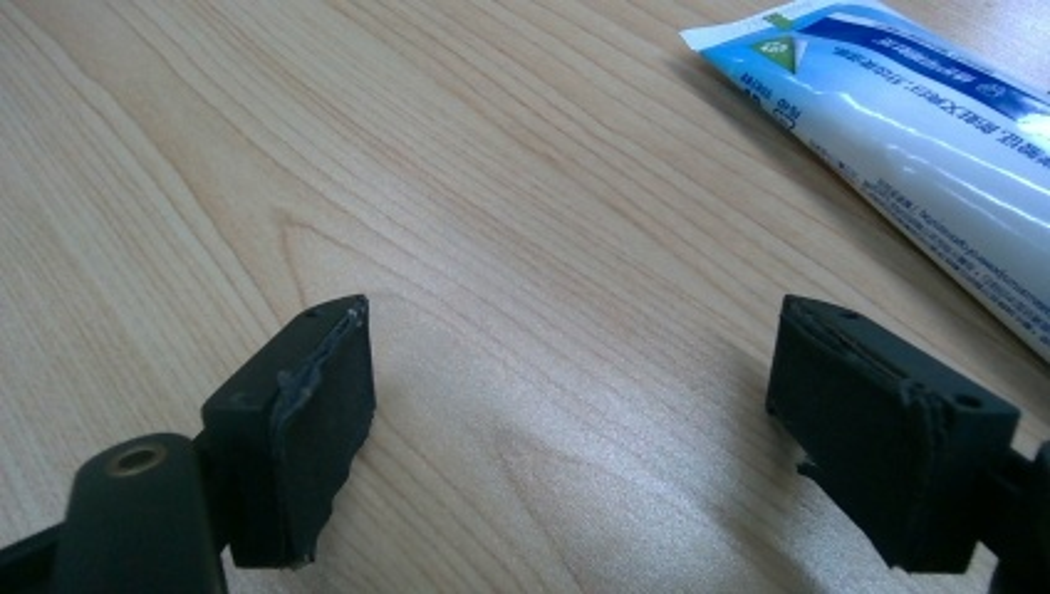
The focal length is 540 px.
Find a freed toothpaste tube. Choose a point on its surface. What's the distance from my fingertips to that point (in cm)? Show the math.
Where the fingertips would meet: at (566, 327), depth ≈ 11.2 cm
Freed toothpaste tube: at (919, 122), depth ≈ 11.0 cm
Forward = object depth - fingertip depth = 11.0 - 11.2 = -0.2 cm
Right of the fingertips ≈ 7.3 cm
Down from the fingertips ≈ -4.3 cm
Total distance = sqrt(forward^2 + right^2 + down^2) = sqrt((-0.2)^2 + 7.3^2 + (-4.3)^2) = 8.5 cm
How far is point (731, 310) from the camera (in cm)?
11.3
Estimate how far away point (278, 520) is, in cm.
6.2
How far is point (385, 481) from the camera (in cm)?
9.7
